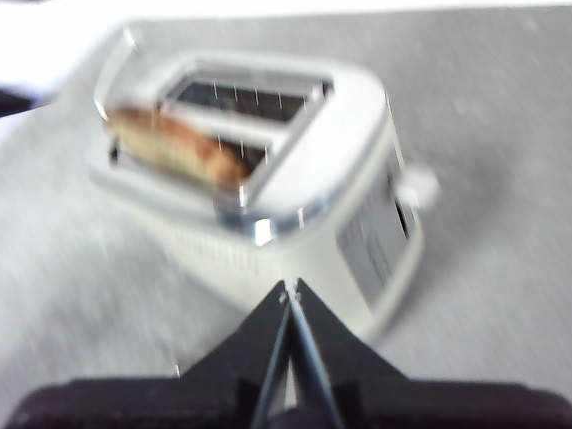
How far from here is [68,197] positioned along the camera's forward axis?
0.685m

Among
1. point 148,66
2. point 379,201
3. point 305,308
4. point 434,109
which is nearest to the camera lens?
point 305,308

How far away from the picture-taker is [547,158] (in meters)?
0.431

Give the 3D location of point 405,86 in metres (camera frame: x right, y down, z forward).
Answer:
(0.151, -0.162, 0.564)

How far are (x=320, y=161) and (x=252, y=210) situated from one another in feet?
0.168

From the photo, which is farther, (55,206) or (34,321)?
(55,206)

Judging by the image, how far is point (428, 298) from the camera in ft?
1.285

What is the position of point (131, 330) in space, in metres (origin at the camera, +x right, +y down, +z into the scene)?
(-0.165, 0.124, 0.490)

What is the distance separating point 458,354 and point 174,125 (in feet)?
0.901

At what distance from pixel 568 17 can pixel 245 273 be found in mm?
504

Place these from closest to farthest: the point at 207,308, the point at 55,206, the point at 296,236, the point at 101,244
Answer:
the point at 296,236
the point at 207,308
the point at 101,244
the point at 55,206

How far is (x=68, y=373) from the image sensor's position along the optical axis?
0.485 m

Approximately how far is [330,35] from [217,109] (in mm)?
391

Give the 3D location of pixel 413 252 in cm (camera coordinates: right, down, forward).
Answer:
(10.7, 3.2, 37.8)

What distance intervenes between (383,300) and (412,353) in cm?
5.4

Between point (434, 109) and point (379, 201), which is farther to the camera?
point (434, 109)

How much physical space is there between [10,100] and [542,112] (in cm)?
47.3

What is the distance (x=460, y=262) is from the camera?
15.77 inches

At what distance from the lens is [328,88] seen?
31.4 cm

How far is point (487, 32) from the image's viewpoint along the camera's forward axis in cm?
56.6

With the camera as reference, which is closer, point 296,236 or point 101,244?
point 296,236

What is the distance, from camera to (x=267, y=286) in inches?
12.74

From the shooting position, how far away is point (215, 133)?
33.0 centimetres
